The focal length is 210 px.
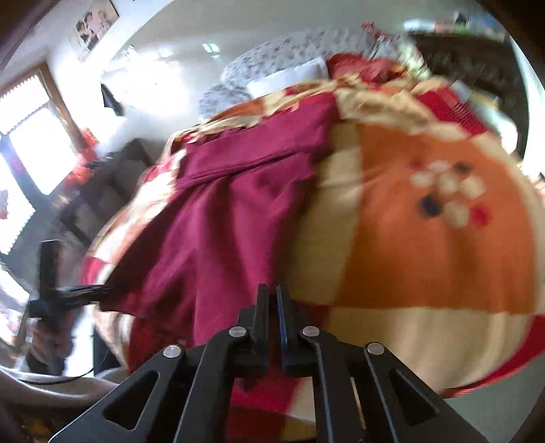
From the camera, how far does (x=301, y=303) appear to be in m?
0.17

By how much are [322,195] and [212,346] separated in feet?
0.75

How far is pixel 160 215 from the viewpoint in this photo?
14.99 inches

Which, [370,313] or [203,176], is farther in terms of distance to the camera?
[203,176]

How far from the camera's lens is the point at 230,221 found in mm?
268

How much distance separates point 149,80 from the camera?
1.16 metres

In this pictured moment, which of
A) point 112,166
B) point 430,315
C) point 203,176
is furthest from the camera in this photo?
point 112,166

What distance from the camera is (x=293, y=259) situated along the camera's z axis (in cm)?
20.9

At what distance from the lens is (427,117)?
333 mm

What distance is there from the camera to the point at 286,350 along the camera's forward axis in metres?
0.07

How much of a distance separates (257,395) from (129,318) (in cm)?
22.7

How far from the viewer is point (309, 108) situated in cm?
33.6

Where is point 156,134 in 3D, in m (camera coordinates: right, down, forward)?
(-1.029, -0.928, 1.566)

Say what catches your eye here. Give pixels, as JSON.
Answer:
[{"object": "window", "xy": [30, 150]}]

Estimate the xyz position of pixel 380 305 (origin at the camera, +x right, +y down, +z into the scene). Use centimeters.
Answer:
(8.8, 5.6, 14.2)

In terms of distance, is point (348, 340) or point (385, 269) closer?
point (348, 340)

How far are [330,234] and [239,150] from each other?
268 millimetres

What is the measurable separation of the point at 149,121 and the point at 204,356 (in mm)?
2060
